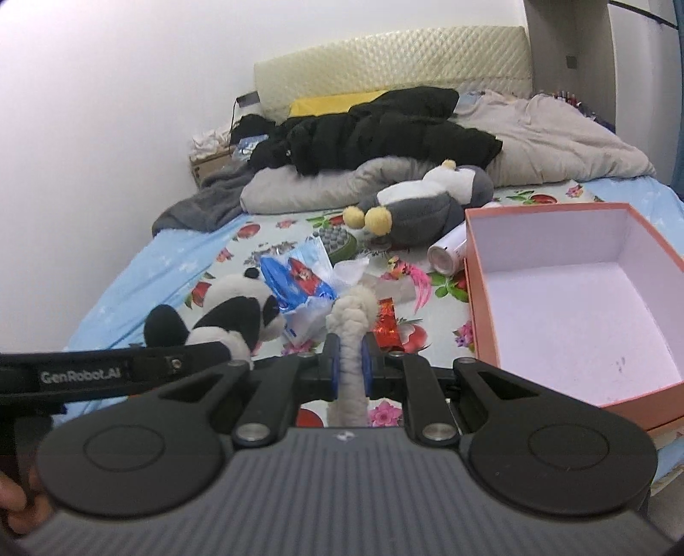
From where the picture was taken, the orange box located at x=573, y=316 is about 14.5 inches away.
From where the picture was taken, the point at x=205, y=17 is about 60.9 inches away.
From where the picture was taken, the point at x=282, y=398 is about 2.7 inches away.
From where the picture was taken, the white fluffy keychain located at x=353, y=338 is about 5.4 inches away.
